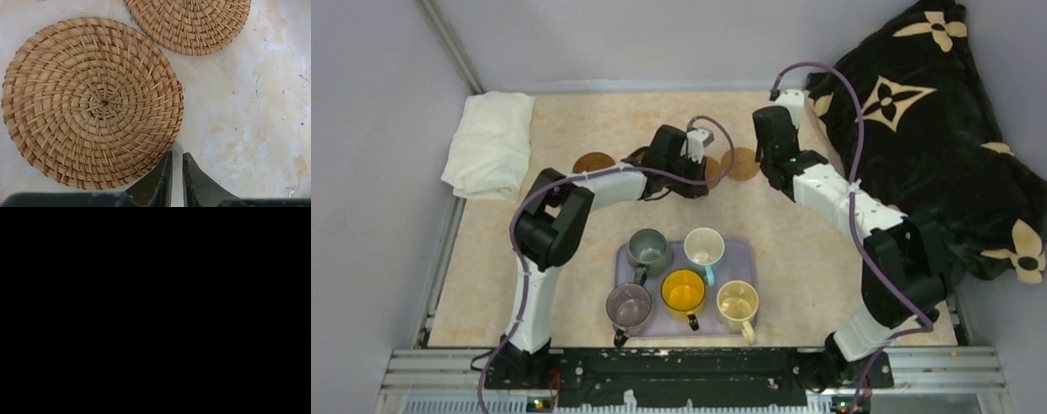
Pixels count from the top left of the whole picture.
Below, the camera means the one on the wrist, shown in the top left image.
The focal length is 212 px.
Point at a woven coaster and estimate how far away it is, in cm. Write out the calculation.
Location: (92, 103)
Opposite edges: (37, 168), (145, 35)
Apparent span = √((145 − 37)² + (168 − 35)²) = 171 px
Real span ≈ 10.7 cm
Depth = focal length × real span / apparent span = 212 × 10.7 / 171 = 13.3 cm
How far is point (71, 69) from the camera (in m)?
0.128
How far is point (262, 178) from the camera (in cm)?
17.9
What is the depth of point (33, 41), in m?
0.121
